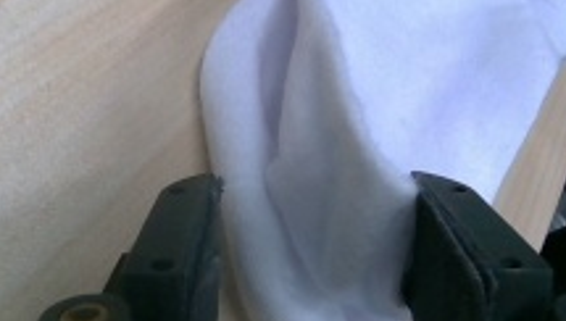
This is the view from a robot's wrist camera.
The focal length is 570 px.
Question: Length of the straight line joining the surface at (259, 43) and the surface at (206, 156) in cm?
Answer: approx. 2.7 cm

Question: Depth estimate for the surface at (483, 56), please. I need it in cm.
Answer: approx. 17.2 cm

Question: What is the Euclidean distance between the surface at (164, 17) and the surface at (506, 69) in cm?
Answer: approx. 10.3 cm

